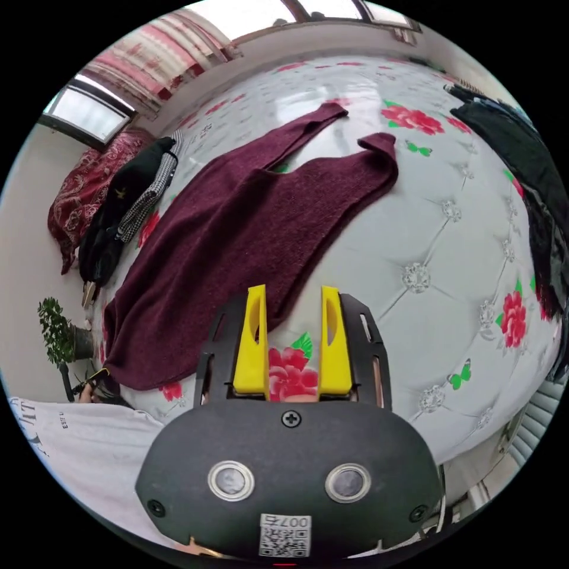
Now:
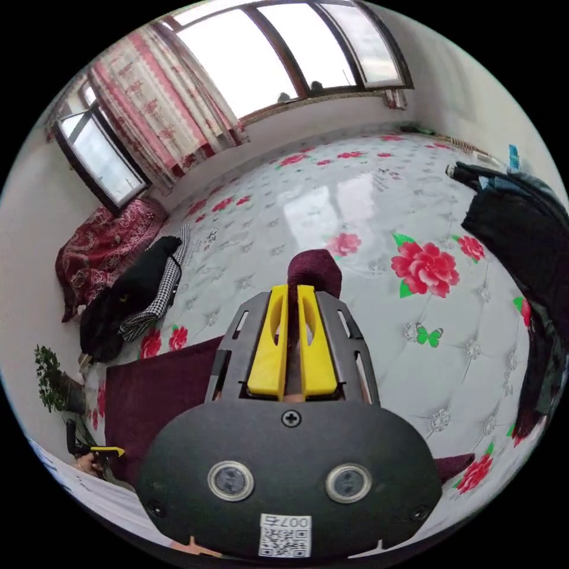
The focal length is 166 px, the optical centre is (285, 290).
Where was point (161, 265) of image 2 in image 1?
[158, 156]
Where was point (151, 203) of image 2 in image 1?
[137, 132]
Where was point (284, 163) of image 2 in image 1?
[280, 70]
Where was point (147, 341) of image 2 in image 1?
[145, 227]
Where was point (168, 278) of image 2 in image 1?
[165, 166]
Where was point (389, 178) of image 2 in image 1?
[387, 79]
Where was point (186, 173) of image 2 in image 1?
[174, 94]
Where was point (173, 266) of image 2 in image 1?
[169, 157]
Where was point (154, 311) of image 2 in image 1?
[153, 189]
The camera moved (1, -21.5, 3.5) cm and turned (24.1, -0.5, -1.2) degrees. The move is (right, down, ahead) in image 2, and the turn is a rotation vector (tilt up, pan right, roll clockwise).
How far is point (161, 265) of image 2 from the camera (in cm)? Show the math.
In image 1: (158, 156)
Lens distortion: too large to triangulate
Estimated depth ≈ 54.5 cm
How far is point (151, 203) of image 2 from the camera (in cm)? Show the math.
In image 1: (137, 132)
Lens distortion: too large to triangulate
Estimated depth ≈ 120.5 cm
